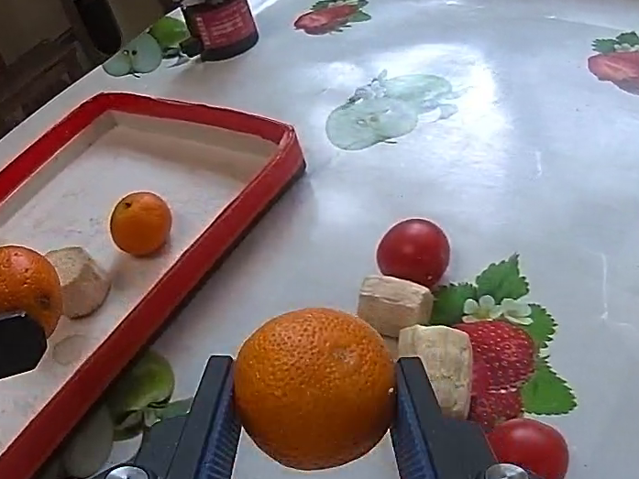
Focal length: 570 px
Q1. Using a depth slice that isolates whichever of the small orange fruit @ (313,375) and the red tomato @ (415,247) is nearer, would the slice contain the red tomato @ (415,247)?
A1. no

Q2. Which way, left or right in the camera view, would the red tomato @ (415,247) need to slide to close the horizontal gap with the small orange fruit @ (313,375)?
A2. left

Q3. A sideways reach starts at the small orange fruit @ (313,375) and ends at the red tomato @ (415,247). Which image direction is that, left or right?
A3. right

